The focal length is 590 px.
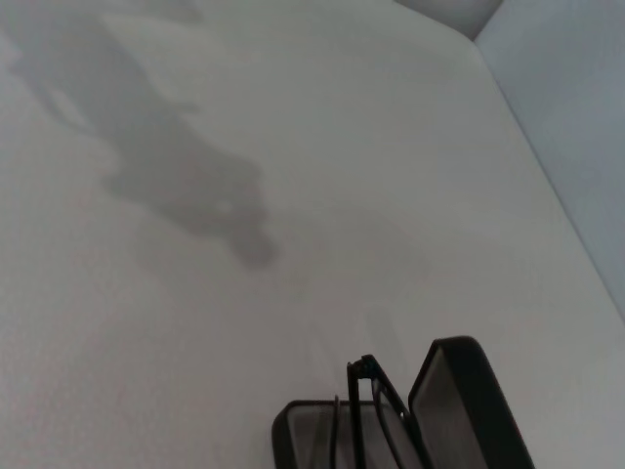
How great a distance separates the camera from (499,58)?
60.7 centimetres

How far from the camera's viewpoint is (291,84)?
39.9cm

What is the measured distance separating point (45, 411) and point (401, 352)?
0.543 ft

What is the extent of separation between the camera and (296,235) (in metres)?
0.311

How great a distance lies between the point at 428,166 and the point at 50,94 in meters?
0.252

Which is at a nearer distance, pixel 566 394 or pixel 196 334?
pixel 196 334

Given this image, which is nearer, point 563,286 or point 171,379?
point 171,379

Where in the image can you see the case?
[470,402]

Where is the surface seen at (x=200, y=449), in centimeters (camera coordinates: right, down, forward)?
(-4.3, 7.8, 21.7)

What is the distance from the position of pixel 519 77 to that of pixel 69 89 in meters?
0.431

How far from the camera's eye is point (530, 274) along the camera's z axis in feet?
1.341

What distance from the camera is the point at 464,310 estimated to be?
1.132ft

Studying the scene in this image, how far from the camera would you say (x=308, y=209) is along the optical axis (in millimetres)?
329

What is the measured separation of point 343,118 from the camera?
0.406m

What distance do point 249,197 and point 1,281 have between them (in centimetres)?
12.8

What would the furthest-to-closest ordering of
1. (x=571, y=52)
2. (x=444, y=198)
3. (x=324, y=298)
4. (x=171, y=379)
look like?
(x=571, y=52) → (x=444, y=198) → (x=324, y=298) → (x=171, y=379)

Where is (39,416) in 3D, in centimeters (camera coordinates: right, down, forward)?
(-9.1, 5.9, 19.5)

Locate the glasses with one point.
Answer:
(371, 409)

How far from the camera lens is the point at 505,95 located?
0.586 metres
